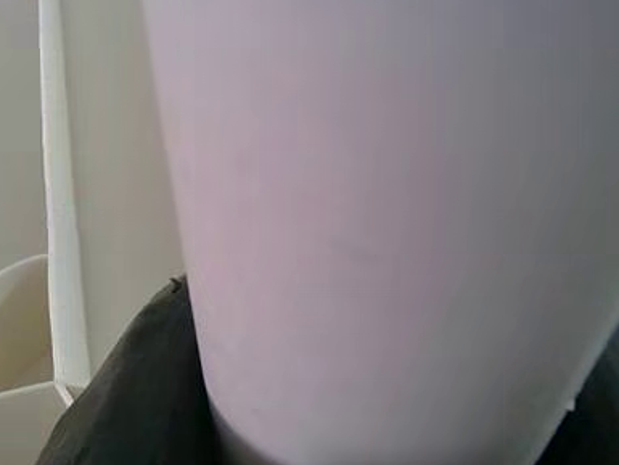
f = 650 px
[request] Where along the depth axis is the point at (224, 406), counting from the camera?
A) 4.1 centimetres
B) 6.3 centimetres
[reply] B
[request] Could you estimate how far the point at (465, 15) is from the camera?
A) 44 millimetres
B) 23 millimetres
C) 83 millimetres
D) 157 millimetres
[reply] A
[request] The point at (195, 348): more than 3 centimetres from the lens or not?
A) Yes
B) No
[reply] A
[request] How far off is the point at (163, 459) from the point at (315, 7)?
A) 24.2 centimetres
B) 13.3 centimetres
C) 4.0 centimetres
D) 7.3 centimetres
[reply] C
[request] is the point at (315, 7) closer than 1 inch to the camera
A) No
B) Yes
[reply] A
